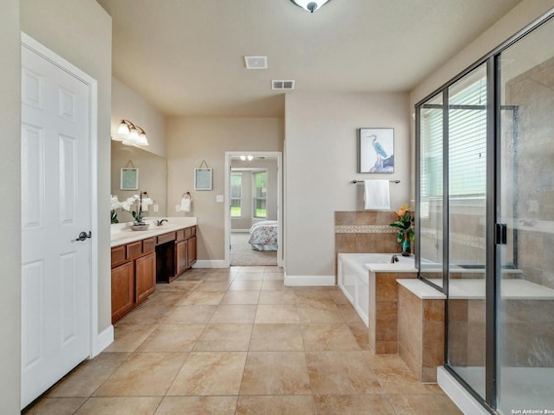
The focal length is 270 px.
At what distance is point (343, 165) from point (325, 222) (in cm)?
86

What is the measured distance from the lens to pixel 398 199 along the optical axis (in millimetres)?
3809

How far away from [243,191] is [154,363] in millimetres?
8325

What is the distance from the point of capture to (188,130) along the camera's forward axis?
15.9ft

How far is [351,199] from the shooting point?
3.82m

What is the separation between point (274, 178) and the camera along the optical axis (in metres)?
9.76

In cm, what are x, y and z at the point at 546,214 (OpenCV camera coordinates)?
(124, 3, 122)

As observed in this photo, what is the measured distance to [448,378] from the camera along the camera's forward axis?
1626mm

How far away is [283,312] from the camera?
2.91 meters

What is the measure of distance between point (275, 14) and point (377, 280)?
2.27 m

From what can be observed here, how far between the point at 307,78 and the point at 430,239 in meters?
2.41

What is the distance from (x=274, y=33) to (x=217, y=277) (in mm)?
3377

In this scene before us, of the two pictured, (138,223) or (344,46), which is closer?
(344,46)

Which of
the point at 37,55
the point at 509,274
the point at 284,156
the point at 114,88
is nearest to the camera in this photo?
the point at 509,274

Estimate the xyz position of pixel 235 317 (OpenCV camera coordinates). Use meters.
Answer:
(-0.42, 1.13, 2.79)

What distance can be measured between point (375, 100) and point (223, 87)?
2092mm

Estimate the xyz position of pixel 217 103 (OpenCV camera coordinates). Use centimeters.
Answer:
(-91, -159, 416)

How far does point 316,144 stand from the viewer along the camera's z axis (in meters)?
3.80

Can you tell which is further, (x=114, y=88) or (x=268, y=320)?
(x=114, y=88)

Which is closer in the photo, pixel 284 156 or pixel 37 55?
pixel 37 55

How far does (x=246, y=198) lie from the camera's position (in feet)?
33.2

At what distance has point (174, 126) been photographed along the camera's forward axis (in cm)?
482

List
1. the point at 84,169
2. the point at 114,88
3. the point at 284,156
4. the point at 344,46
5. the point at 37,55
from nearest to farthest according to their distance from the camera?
the point at 37,55 < the point at 84,169 < the point at 344,46 < the point at 114,88 < the point at 284,156
